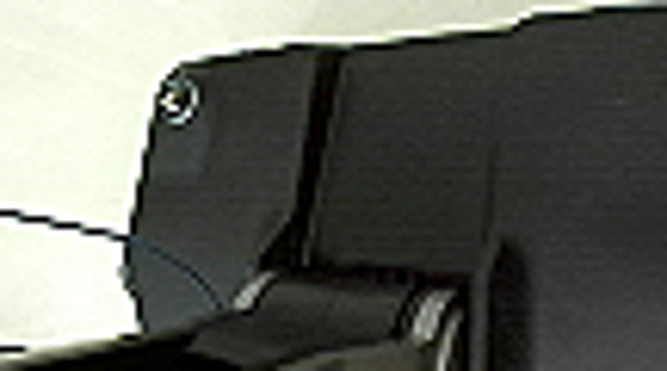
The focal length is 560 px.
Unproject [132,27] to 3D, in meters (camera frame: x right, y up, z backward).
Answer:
(-0.401, 0.317, -1.120)

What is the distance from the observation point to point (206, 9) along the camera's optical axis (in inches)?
40.20

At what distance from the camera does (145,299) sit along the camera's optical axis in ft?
2.045

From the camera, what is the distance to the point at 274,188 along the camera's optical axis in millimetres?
564

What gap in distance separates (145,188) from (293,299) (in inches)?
12.26

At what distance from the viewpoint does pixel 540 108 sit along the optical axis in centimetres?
44.0

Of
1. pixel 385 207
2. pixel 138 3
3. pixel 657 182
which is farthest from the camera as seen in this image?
pixel 138 3

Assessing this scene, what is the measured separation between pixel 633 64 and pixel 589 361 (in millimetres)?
224

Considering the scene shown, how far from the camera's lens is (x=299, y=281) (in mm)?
450

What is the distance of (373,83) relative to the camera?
583 millimetres

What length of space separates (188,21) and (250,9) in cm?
14.6

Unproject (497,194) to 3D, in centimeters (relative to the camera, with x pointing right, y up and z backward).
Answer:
(13.1, -0.7, -44.3)

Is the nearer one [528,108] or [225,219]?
[528,108]

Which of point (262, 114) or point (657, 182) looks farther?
point (262, 114)

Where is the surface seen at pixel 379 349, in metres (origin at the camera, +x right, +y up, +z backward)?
(0.028, -0.100, -0.342)

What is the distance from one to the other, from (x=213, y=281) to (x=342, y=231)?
5.74 inches

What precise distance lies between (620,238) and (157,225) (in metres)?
0.472

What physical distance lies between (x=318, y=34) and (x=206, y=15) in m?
0.251

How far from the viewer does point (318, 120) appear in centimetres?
57.6

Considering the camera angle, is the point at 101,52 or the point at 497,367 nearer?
the point at 497,367

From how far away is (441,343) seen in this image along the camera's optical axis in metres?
0.377

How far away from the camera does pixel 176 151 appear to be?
64.6 centimetres

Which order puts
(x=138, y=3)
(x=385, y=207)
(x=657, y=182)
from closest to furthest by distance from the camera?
(x=657, y=182) < (x=385, y=207) < (x=138, y=3)
